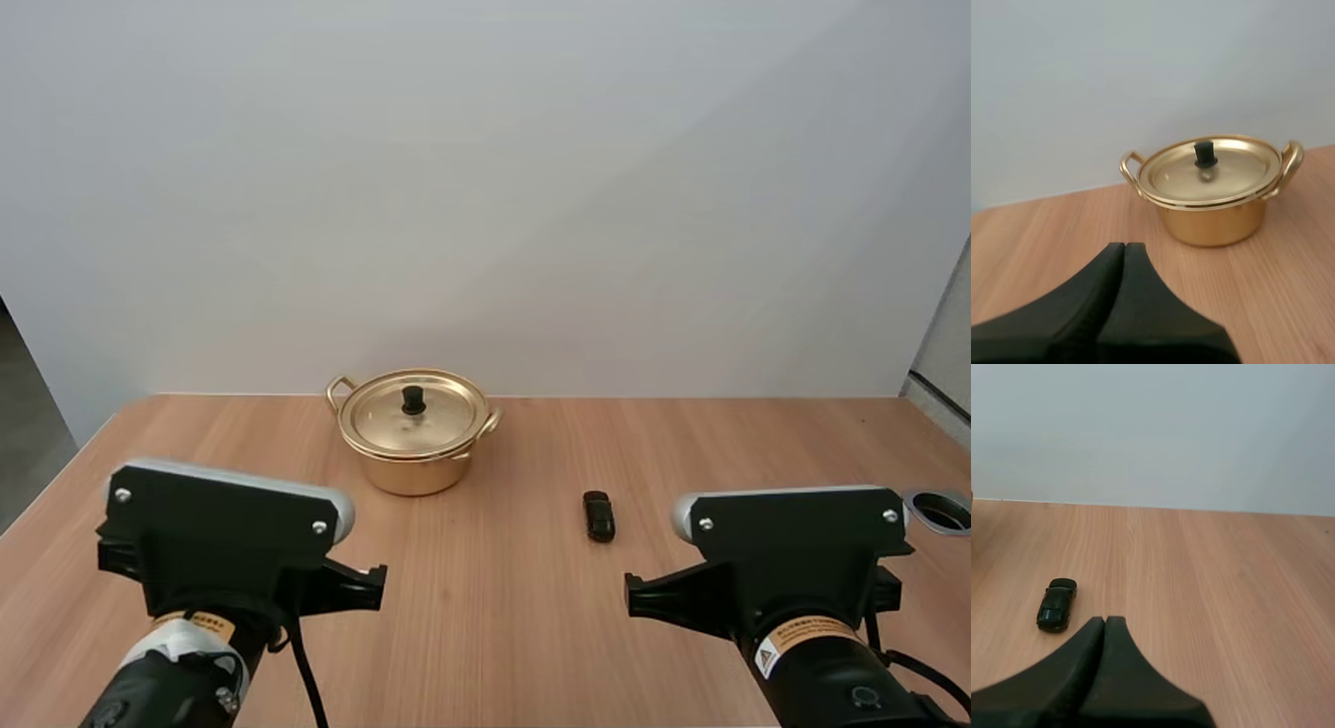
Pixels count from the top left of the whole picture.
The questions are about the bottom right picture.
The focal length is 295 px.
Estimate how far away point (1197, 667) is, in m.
0.247
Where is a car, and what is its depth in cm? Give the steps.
Location: (1056, 605)
Edges: (1042, 601), (1071, 608)
Size in pixels = √((1071 − 1042)² + (608 − 601)²) = 30 px
Physical size ≈ 2.7 cm
Depth = focal length × physical size ÷ size in pixels = 295 × 2.7 ÷ 30 = 26.6 cm
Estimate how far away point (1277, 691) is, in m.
0.234
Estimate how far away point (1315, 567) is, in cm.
37.9
